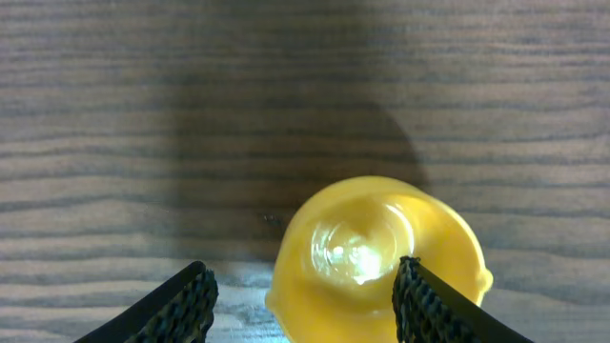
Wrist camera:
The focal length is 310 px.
my fingertips and the yellow scoop seen at x=369, y=222: how far apart?
Roughly 0.033 metres.
